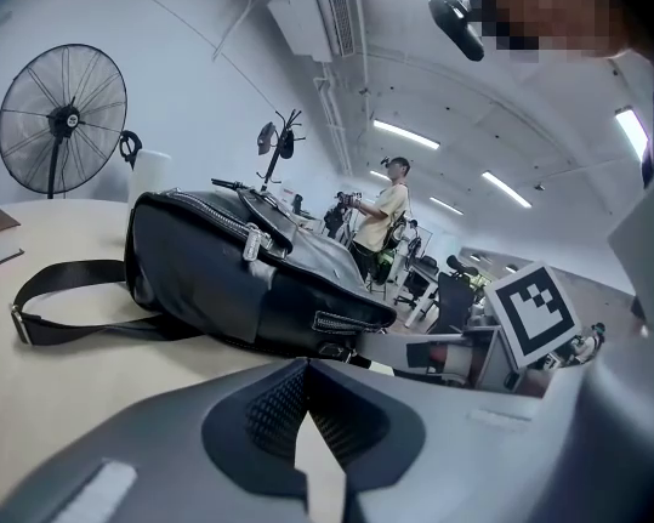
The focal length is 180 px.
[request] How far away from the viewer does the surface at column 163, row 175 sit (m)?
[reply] Approximately 0.231 m.
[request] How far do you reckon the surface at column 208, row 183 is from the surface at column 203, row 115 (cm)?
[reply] 72.7 cm
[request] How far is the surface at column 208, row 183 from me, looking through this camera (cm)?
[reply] It's roughly 173.2 cm from the lens.
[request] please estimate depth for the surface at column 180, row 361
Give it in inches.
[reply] 4.7 in or so.
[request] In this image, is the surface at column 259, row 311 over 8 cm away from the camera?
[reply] Yes
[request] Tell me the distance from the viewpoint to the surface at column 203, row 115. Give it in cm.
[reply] Around 127.5 cm.
